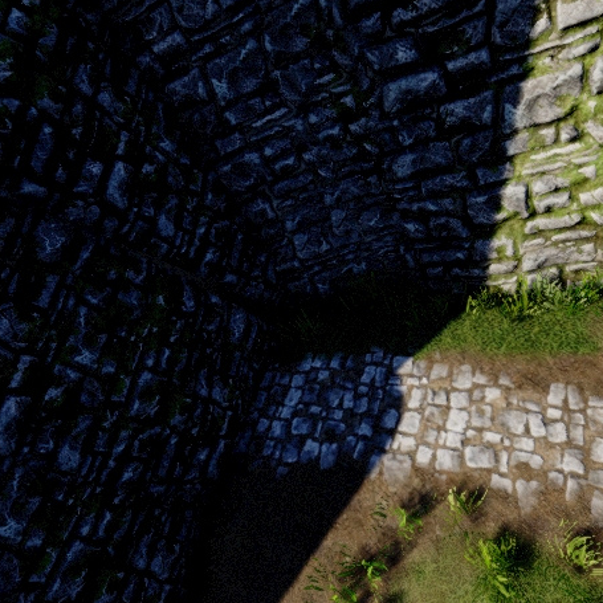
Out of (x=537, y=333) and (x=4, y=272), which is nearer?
(x=4, y=272)

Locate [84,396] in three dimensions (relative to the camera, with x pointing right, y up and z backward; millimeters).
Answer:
(-2720, -1210, -5437)

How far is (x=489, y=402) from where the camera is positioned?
236 inches

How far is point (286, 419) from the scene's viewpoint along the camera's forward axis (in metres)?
7.15

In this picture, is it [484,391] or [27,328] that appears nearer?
[27,328]

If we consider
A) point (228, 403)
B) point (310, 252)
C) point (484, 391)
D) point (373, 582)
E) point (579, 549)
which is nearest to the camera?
point (579, 549)

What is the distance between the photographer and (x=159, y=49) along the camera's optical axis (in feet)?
20.2

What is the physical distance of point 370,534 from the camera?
5.54 metres

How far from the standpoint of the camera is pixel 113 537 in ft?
18.5

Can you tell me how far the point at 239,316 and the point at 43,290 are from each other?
3032 mm

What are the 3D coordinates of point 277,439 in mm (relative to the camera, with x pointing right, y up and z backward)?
(-380, -2294, -6989)

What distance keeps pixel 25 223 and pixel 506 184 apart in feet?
20.2

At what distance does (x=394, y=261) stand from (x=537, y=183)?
2.67m

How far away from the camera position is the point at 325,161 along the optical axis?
6.70m

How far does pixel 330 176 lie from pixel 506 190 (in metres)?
2.62

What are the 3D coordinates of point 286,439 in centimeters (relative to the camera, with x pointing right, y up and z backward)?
(-22, -227, -692)

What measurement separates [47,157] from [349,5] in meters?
4.02

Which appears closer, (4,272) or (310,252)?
(4,272)

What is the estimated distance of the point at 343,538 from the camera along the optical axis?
18.5ft

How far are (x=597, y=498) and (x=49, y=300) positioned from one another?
22.8 ft

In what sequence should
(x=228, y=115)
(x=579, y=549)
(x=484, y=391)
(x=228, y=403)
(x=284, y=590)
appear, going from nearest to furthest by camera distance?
(x=579, y=549)
(x=284, y=590)
(x=484, y=391)
(x=228, y=115)
(x=228, y=403)

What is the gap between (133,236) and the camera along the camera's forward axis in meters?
6.02

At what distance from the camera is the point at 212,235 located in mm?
6979
